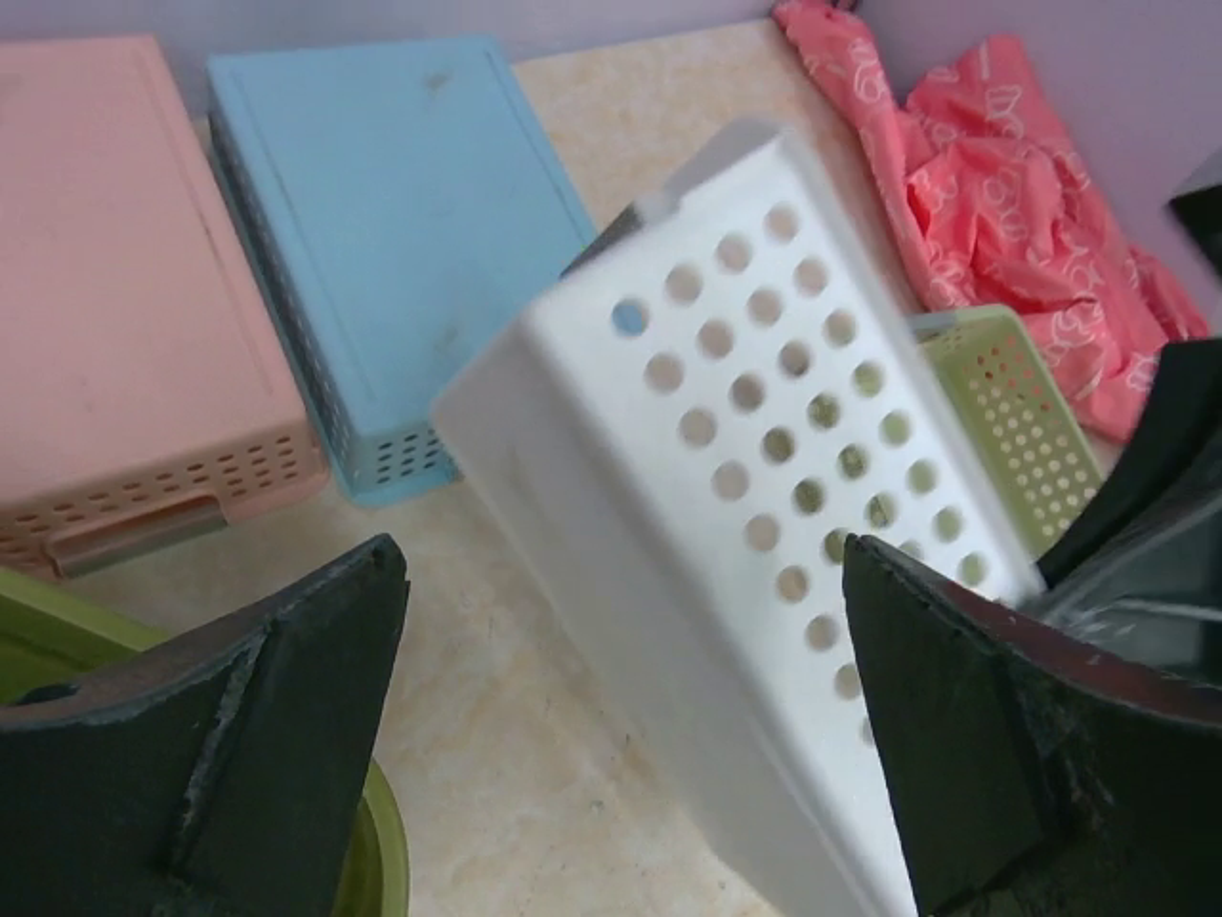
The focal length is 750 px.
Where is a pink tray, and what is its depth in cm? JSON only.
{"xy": [155, 425], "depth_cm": 36.1}
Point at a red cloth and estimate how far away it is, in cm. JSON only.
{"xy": [999, 214], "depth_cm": 65.7}
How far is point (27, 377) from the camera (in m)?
0.351
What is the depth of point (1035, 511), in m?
0.609
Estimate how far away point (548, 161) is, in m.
0.498
